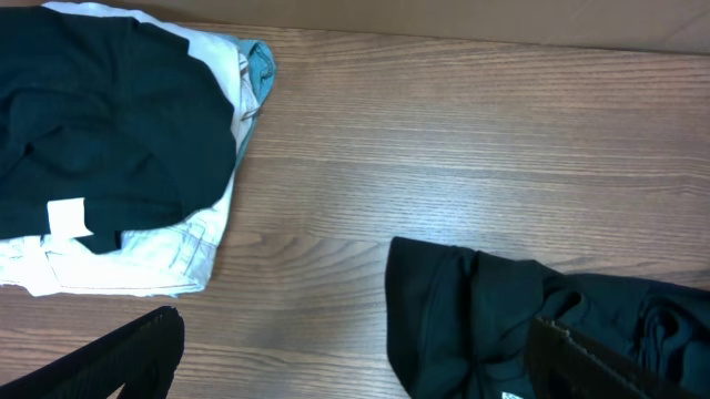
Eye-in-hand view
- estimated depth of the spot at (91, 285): 345 millimetres
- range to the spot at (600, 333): 355 millimetres
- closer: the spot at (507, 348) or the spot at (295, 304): the spot at (507, 348)
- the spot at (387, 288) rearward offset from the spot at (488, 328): 55 millimetres
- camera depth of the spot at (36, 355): 385 millimetres
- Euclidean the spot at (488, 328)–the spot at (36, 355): 475 millimetres
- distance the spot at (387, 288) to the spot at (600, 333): 216 millimetres
